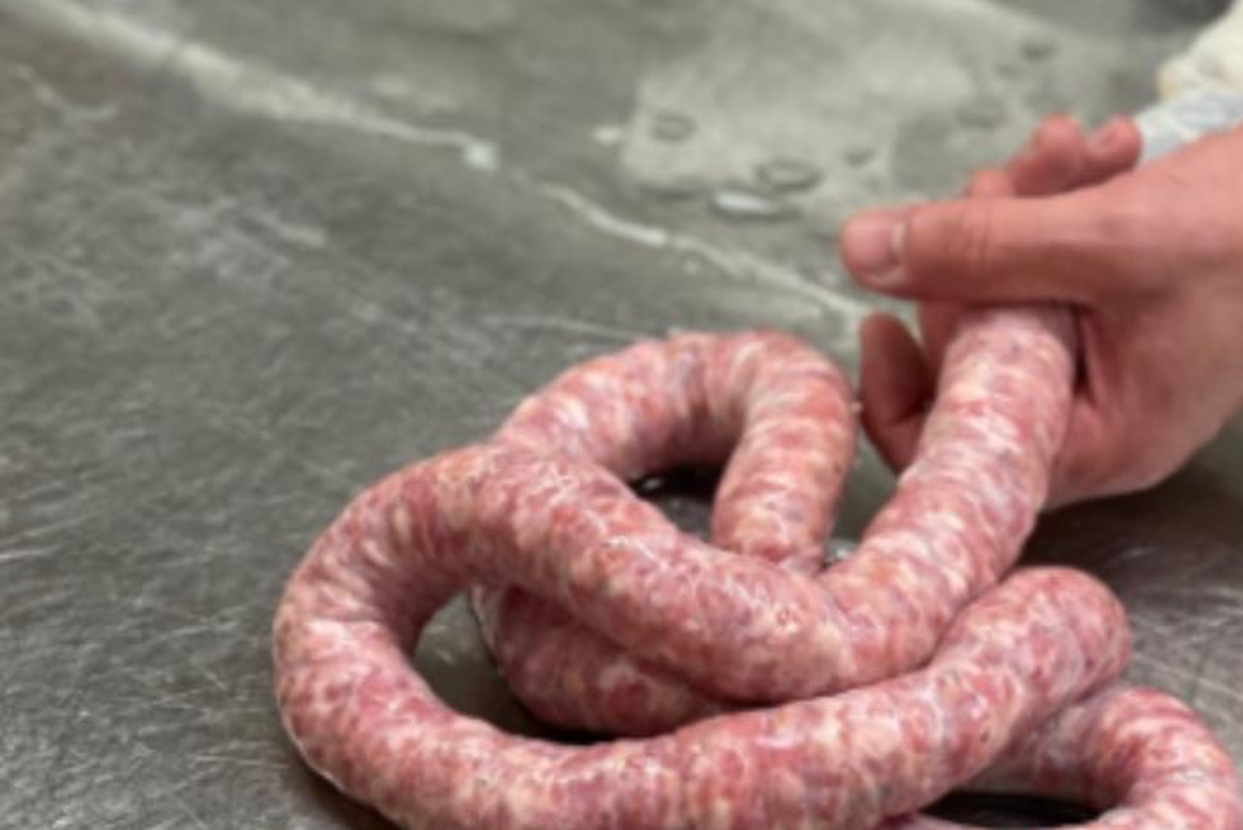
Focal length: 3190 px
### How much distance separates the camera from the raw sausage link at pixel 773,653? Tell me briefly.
83.5cm or so.

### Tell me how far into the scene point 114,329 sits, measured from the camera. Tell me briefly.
Depth: 104.5cm.

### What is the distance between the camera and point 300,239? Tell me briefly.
It's about 110.6cm away.

